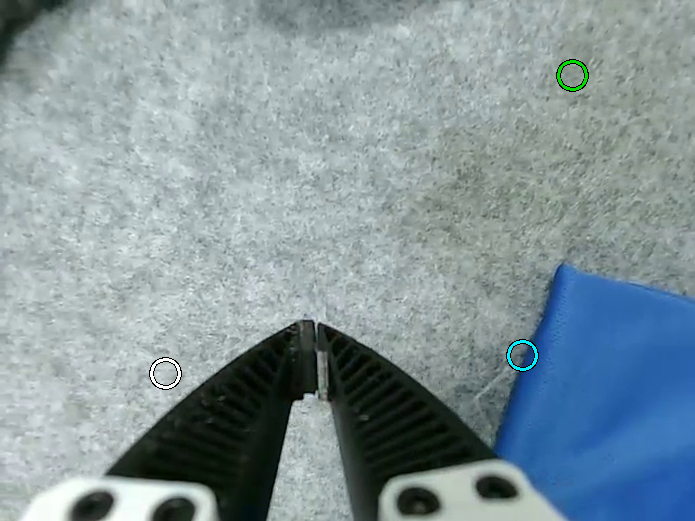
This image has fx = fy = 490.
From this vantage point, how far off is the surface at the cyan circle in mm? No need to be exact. Somewhere near 184 millimeters.
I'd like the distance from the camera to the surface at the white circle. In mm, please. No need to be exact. 185 millimeters, roughly.
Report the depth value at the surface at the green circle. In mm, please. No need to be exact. 156 millimeters or so.
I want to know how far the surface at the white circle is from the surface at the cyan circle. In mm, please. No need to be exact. It's about 133 millimeters.
